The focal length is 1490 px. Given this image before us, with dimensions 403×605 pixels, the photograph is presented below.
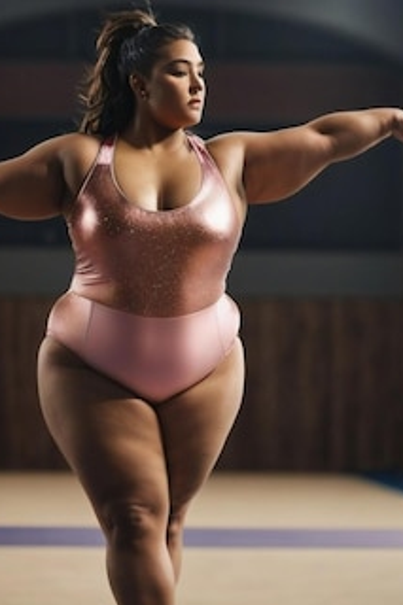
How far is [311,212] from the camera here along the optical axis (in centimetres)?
1355

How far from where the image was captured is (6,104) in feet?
44.4

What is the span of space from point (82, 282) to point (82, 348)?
5.4 inches

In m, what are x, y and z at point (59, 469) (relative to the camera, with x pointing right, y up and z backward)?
(-1.23, -1.45, -13.06)

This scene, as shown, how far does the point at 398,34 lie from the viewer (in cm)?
1346

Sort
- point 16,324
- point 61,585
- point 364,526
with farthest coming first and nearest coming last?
point 16,324 → point 364,526 → point 61,585

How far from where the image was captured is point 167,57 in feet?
9.62

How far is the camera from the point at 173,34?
9.70 feet

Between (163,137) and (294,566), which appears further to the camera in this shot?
(294,566)

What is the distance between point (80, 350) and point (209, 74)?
10.9 meters

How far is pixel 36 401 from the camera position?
12836 mm

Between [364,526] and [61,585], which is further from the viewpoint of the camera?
[364,526]

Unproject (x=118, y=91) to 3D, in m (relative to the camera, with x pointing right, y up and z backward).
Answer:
(-0.17, 0.44, -3.06)

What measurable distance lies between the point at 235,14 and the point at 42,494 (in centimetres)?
562

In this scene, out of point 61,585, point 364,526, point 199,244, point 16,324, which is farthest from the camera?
point 16,324

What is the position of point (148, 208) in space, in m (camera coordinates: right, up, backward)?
(-0.10, 0.18, -2.87)

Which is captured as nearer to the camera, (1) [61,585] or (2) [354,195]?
(1) [61,585]

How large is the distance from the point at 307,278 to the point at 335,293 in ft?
0.95

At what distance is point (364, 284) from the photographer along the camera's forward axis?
13473mm

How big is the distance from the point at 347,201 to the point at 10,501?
542 centimetres

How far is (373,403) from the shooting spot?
13.1 m

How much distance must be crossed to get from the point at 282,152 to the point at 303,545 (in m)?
3.90

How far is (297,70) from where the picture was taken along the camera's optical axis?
13.7m
